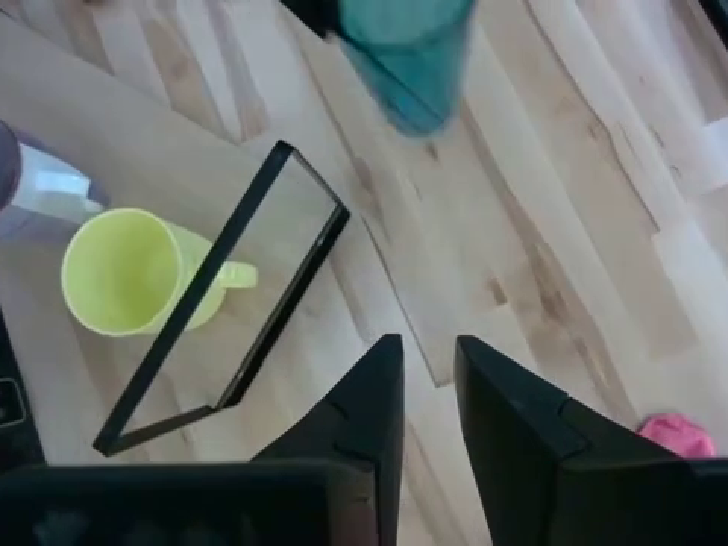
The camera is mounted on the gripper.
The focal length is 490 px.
Looking through the camera, point (x=571, y=291) is about 0.417m away.
From the viewpoint of this photo, point (x=608, y=84) is 0.432m away.
Point (x=692, y=182) lies at a distance from point (x=103, y=155) of about 0.522m.
